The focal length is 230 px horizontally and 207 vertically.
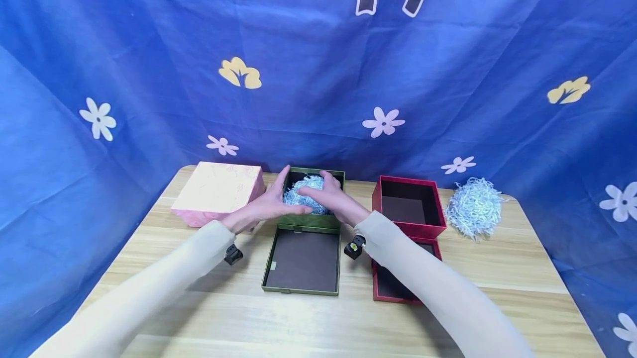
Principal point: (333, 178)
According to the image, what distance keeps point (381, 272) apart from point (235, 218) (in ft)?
1.020

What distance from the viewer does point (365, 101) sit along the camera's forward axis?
47.3 cm

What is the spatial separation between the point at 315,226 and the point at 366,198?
0.195 metres

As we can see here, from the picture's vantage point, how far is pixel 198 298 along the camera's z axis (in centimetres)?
46.2

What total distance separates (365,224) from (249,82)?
34.6cm

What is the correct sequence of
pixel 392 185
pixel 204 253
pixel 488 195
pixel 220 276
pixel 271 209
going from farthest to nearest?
pixel 392 185 > pixel 488 195 > pixel 220 276 > pixel 271 209 > pixel 204 253

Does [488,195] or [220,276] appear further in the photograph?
[488,195]

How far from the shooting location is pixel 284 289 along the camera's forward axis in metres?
0.458

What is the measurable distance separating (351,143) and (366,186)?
0.663 feet

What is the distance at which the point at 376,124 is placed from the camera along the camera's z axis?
0.499 meters

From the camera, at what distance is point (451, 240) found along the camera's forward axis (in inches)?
24.09

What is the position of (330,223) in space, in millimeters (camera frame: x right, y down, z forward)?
(-7, 116, 545)

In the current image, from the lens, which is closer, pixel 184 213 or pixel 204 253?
pixel 204 253

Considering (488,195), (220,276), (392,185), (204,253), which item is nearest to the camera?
(204,253)

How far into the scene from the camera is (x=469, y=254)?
0.593 meters

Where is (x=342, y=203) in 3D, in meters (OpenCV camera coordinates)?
(0.016, 0.052, 0.428)

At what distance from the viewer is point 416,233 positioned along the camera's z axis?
1.801ft

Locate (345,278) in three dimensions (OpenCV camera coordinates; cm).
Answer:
(2.6, 23.9, 50.6)

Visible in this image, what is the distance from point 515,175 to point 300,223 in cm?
59.7

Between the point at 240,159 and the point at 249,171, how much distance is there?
99mm

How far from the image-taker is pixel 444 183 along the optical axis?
698 millimetres

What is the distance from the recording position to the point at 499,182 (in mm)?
676

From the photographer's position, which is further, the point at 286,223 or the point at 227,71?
the point at 286,223
